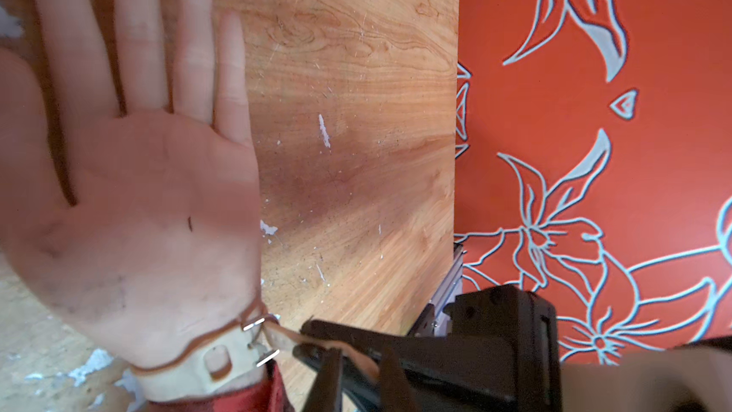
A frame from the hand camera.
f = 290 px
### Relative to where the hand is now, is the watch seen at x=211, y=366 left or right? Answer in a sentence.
Relative to the end effector, the watch seen at x=211, y=366 falls on the left.

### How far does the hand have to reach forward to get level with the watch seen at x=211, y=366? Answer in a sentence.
The fingertips would draw even with the watch seen at x=211, y=366 after a forward move of 0.027 m.

